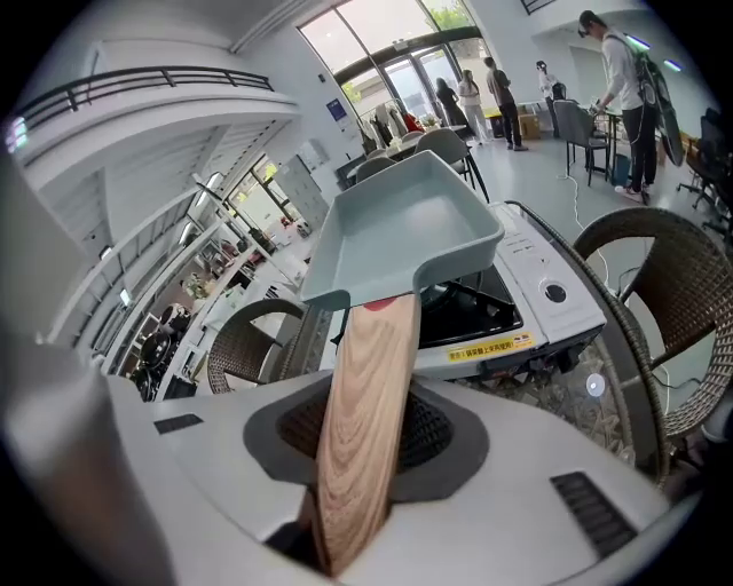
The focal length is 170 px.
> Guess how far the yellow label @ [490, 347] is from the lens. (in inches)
Looking through the camera, the yellow label @ [490, 347] is about 5.4 inches away.
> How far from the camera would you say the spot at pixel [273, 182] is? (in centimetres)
The camera is separated from the spot at pixel [273, 182] by 426.7 centimetres.
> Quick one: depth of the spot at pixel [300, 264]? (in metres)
Along the camera's viewing axis, the spot at pixel [300, 264] is 3.114 metres out.
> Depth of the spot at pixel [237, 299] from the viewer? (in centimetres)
The camera sees the spot at pixel [237, 299] at a depth of 199.0 centimetres.
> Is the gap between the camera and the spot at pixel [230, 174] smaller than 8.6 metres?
Yep.
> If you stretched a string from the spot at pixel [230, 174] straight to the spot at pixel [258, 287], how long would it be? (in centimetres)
The direct distance between the spot at pixel [230, 174] and the spot at pixel [258, 287] works out to 476.9 centimetres.
